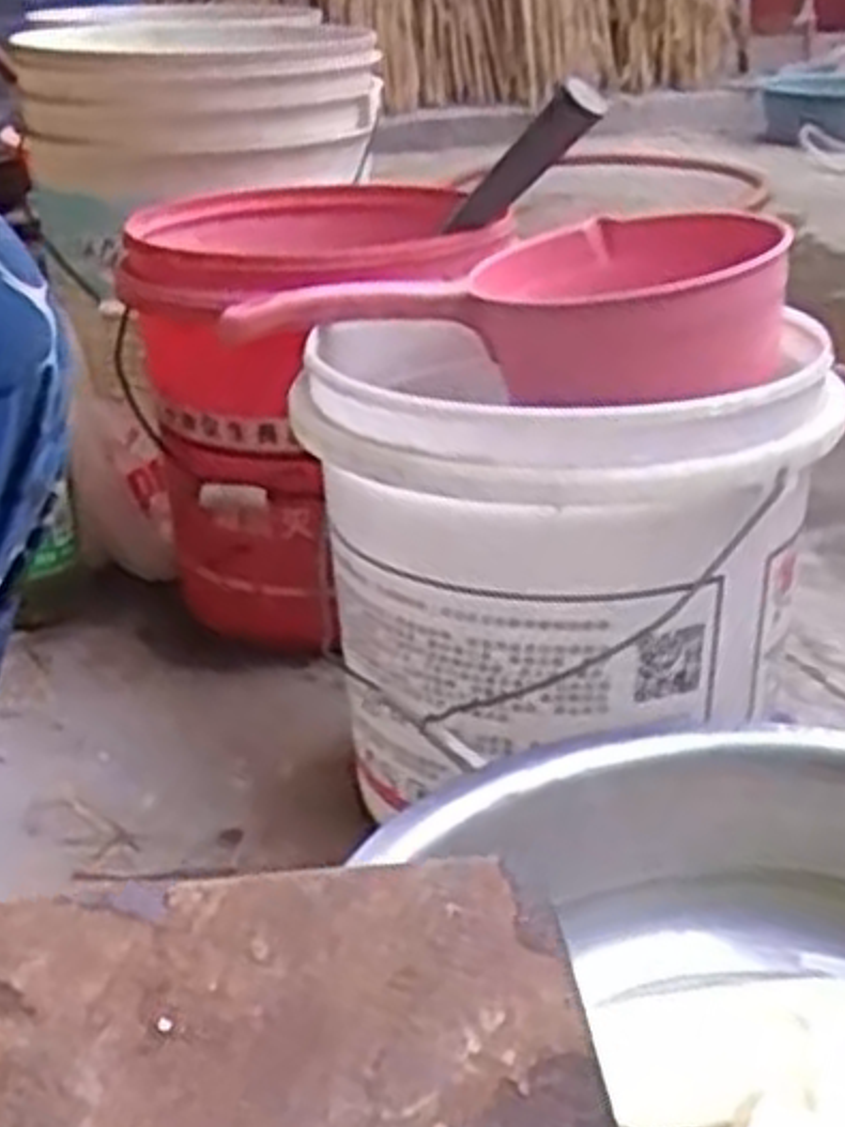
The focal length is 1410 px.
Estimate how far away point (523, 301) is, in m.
0.718
